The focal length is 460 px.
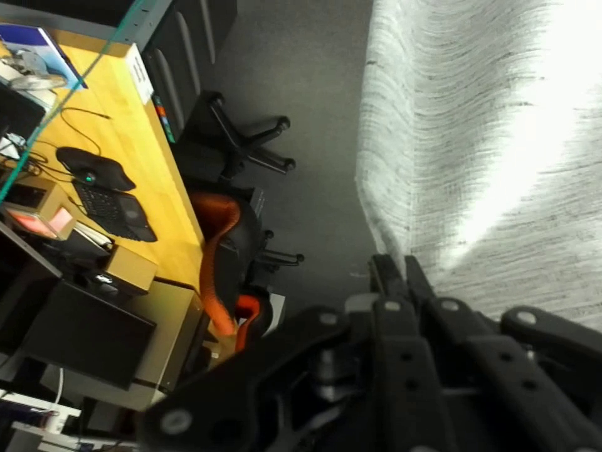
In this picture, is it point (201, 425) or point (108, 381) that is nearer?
point (201, 425)

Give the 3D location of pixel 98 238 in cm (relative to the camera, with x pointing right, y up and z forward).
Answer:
(-88.8, -5.4, 202.8)

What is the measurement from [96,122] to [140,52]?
11.72 inches

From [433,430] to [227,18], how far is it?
6.074 feet

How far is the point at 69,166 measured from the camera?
5.111 ft

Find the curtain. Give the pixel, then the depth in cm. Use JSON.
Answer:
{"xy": [530, 157], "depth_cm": 17.6}

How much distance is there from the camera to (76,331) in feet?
7.043

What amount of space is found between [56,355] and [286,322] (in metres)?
2.293

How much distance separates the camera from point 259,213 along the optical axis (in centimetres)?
307.1

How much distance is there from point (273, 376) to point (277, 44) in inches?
78.18

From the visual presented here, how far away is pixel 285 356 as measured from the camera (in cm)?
10.5

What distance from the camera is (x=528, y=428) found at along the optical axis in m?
0.077

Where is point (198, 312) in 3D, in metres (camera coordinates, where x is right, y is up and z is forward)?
(-0.592, -0.503, 2.668)

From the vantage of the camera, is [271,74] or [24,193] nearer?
[24,193]

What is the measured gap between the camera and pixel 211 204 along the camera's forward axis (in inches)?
81.35

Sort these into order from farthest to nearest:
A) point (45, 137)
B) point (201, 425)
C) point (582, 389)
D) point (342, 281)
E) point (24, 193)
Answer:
point (342, 281)
point (24, 193)
point (45, 137)
point (582, 389)
point (201, 425)

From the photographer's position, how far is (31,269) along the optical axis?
215.0 cm

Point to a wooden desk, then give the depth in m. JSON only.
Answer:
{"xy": [167, 181], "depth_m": 1.498}

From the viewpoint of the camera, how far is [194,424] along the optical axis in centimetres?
8.5
